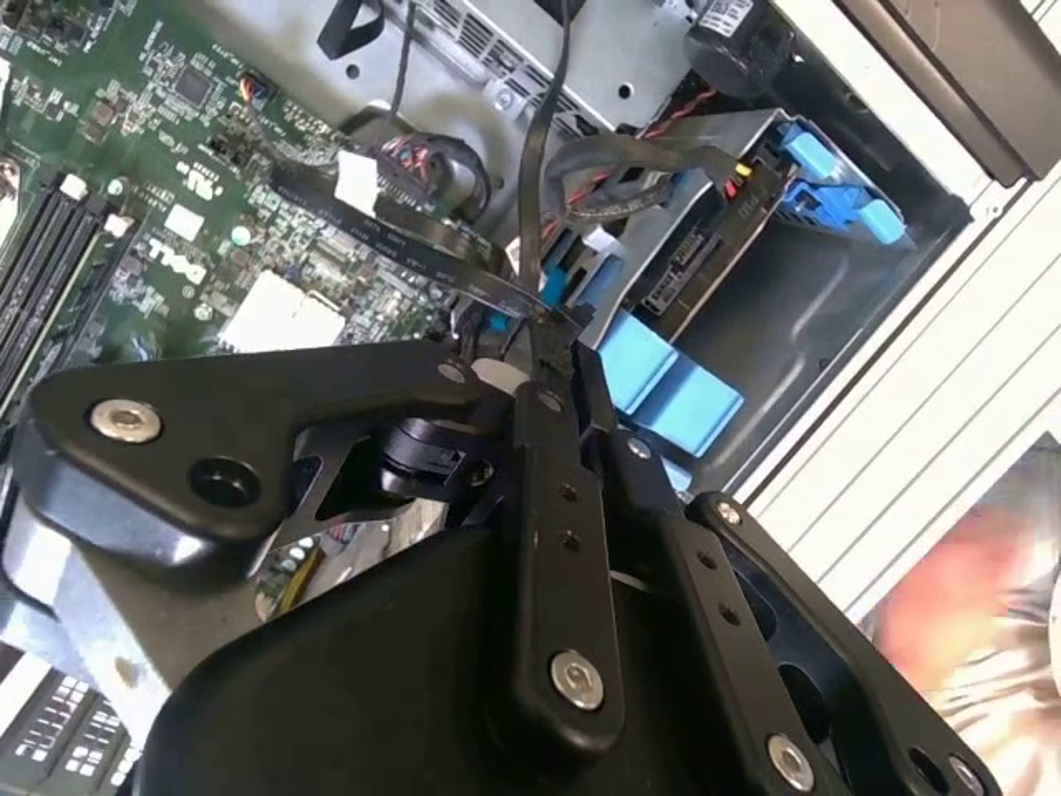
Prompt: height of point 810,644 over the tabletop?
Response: about 10.5 inches

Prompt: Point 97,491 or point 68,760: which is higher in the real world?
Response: point 97,491

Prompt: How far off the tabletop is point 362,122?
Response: about 0.0 inches

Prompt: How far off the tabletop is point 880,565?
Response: about 0.0 inches

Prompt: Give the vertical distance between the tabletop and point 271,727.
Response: about 11.6 inches

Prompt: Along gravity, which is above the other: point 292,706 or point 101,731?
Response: point 292,706

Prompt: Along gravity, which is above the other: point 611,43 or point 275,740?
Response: point 275,740

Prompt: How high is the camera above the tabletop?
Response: about 13.2 inches

